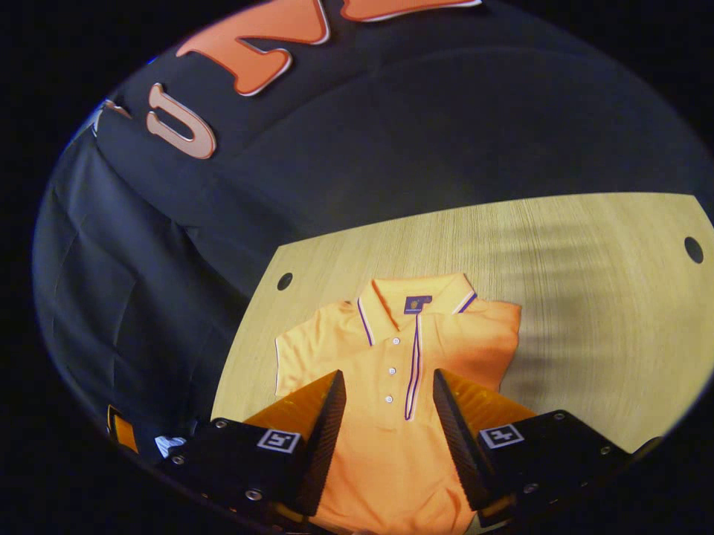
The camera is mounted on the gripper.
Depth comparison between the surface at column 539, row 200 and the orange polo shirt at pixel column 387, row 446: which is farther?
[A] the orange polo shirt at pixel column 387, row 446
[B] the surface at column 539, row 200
B
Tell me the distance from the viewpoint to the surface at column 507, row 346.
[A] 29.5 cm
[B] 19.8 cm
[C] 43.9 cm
B
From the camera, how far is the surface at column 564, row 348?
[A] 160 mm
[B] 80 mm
A
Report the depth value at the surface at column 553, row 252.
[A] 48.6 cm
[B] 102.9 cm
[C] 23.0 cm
C
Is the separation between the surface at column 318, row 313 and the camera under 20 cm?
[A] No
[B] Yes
A
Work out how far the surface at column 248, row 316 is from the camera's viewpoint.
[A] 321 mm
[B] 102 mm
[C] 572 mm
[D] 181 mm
C
